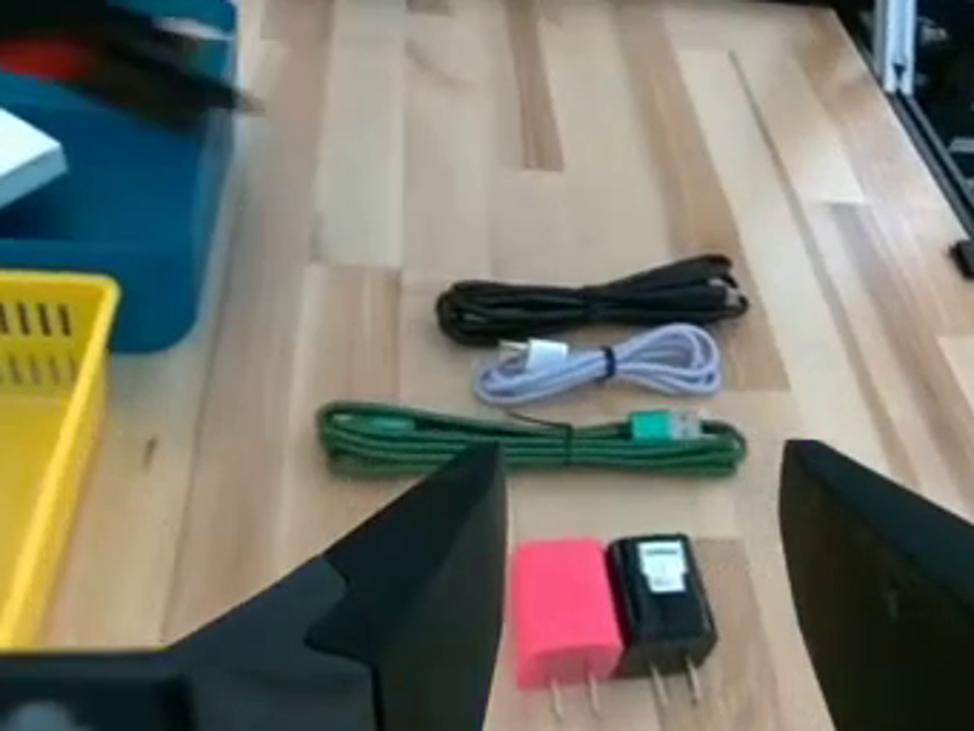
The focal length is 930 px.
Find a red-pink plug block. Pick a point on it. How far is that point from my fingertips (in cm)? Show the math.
Where the fingertips would meet: at (654, 484), depth ≈ 11.0 cm
Red-pink plug block: at (566, 626), depth ≈ 29.5 cm
Ahead = object depth - fingertip depth = 29.5 - 11.0 = 18.5 cm
Right of the fingertips ≈ -1.1 cm
Down from the fingertips ≈ 7.8 cm
Total distance = sqrt(ahead^2 + right^2 + down^2) = sqrt(18.5^2 + (-1.1)^2 + 7.8^2) = 20.1 cm
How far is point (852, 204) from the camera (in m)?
0.540
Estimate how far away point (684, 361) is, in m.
0.423
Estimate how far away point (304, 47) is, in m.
0.561
